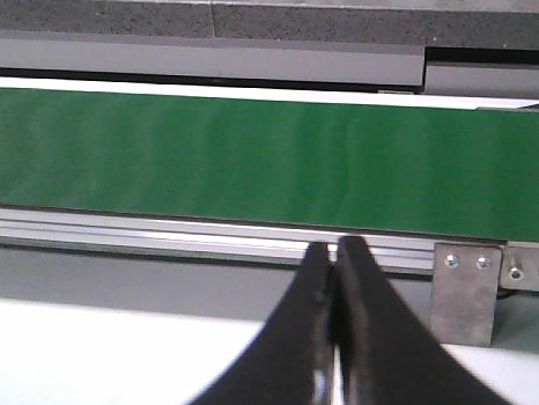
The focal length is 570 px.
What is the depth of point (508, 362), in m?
0.31
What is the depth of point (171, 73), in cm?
64.8
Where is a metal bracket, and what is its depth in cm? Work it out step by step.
Position in the image: (466, 266)
Edge pixels: (432, 290), (495, 295)
Span in the image = sqrt((495 - 432)**2 + (295 - 290)**2) = 63 px
Actual span ~ 3.3 cm
Depth = focal length * actual span / span in the image = 570 * 3.3 / 63 = 29.9 cm
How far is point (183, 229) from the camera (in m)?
0.31
